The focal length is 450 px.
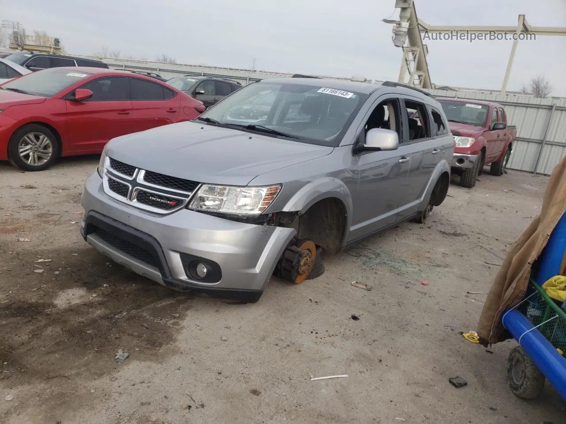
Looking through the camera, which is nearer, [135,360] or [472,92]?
[135,360]

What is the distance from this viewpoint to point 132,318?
328 centimetres

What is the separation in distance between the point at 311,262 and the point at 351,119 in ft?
4.51

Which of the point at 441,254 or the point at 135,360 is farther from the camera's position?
the point at 441,254

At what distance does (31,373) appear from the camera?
2602 mm

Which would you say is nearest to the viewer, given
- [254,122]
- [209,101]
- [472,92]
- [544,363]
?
[544,363]

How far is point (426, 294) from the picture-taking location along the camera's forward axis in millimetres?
4344

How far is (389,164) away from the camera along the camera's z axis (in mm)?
4637

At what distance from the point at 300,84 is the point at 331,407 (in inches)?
130

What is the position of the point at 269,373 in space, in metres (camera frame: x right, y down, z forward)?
(-0.08, 1.02, 2.87)

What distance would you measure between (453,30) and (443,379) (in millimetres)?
21934

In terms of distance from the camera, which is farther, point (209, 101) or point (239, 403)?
point (209, 101)

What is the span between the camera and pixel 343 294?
410 cm

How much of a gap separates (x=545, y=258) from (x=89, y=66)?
50.1 ft

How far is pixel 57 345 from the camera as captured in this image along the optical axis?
9.45 feet

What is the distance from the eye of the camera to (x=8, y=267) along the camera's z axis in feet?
12.6

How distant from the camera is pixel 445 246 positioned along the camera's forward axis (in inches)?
230

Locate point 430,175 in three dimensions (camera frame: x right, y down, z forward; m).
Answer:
(1.86, -0.46, 5.74)

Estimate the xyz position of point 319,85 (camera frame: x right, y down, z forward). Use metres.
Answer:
(0.37, -1.31, 4.70)

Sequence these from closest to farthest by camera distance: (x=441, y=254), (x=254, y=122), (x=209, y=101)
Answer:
1. (x=254, y=122)
2. (x=441, y=254)
3. (x=209, y=101)

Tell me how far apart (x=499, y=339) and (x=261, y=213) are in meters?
1.86

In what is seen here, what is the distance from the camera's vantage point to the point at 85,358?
9.16 ft

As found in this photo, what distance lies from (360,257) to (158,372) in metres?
2.85
